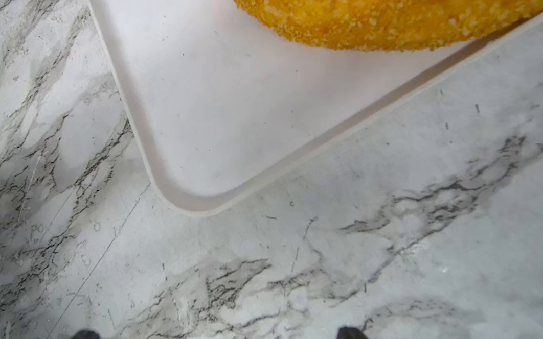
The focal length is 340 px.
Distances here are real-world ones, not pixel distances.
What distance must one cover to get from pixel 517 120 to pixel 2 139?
344 millimetres

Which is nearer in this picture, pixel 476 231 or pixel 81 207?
pixel 476 231

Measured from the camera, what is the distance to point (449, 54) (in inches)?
6.80

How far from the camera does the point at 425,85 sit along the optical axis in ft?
0.528

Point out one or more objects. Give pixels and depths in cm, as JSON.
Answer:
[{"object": "tray", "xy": [190, 99], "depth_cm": 20.8}]

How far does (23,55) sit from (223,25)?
0.628ft

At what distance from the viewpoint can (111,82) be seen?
0.233 meters

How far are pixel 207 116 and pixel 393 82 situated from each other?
0.331 ft

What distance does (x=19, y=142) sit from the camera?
0.251 metres

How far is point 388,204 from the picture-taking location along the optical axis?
175 mm

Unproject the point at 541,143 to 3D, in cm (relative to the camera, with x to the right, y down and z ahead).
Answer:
(11.0, -1.1, 16.3)

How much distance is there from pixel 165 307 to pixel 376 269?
11.8 centimetres

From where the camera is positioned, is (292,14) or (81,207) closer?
(292,14)

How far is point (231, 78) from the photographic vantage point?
0.667 feet

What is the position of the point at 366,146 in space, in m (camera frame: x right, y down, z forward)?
(0.045, -0.011, 0.180)

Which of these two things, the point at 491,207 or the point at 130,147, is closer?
the point at 491,207

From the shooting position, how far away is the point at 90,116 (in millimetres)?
234

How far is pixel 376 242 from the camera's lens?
6.88 inches
